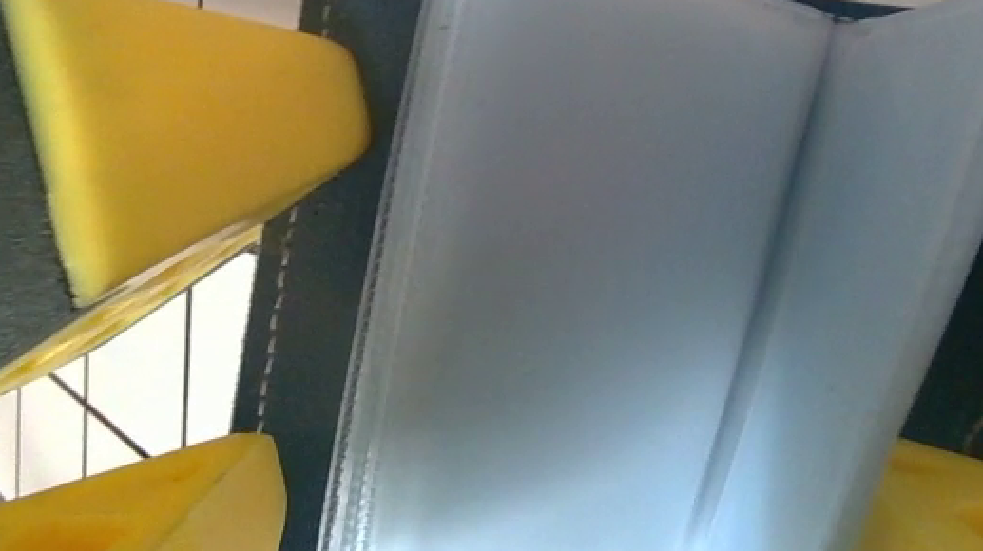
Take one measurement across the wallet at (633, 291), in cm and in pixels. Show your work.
Actual size: about 7.3 cm
Opposite edges: (269, 228), (934, 344)
Size in pixels = sqrt((934 - 269)^2 + (344 - 228)^2) = 675 px
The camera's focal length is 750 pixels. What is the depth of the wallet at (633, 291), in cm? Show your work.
Depth = focal length * actual size / size in pixels = 750 * 7.3 / 675 = 8.1 cm
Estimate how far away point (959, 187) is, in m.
0.060
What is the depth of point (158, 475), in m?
0.078
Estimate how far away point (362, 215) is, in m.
0.096
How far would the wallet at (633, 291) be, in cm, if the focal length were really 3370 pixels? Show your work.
Depth = focal length * actual size / size in pixels = 3370 * 7.3 / 675 = 36.4 cm
